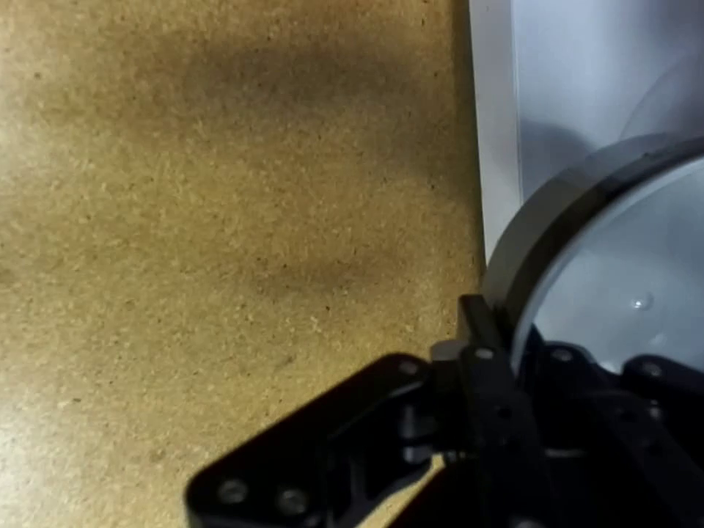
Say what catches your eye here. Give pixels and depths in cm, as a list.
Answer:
- cavity floor [581, 67]: 25.7 cm

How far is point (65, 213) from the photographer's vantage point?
0.221 meters

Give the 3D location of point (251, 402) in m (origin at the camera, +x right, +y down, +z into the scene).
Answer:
(-0.049, 0.069, 0.270)

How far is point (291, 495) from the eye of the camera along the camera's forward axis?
8.7cm

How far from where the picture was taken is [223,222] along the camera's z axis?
0.246m

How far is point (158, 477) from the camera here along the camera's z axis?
259 mm

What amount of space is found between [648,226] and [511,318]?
0.227 feet

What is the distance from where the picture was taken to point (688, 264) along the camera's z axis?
0.176 m

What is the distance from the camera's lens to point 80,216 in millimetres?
224

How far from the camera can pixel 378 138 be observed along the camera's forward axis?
0.269 meters

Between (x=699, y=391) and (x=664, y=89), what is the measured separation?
23.0 cm

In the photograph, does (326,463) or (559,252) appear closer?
(326,463)

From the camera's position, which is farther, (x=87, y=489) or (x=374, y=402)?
(x=87, y=489)

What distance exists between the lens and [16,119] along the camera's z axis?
0.684ft

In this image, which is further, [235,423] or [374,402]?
[235,423]

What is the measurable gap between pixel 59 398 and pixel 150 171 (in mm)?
102

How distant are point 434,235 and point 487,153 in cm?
5.2

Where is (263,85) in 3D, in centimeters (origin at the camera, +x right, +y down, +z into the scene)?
(-3.8, -7.9, 24.1)
